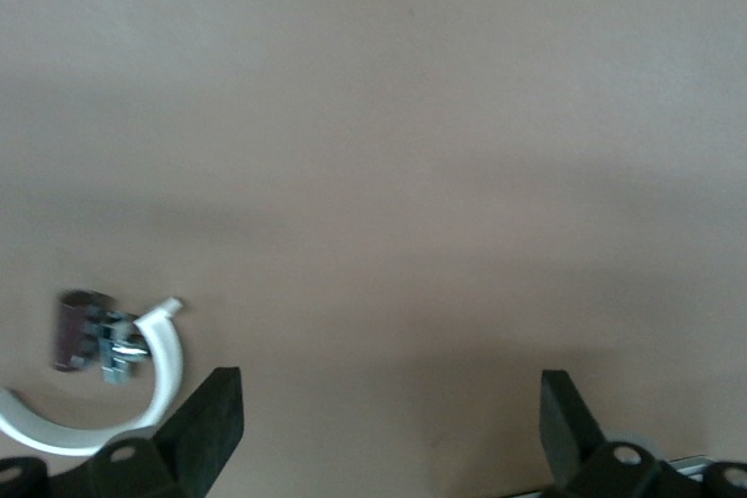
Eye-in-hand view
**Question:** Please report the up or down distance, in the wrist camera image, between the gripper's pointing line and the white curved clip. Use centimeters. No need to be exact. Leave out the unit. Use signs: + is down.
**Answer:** 15

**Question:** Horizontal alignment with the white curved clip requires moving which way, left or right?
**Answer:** left

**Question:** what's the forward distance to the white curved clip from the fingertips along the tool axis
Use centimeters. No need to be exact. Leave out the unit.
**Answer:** 25

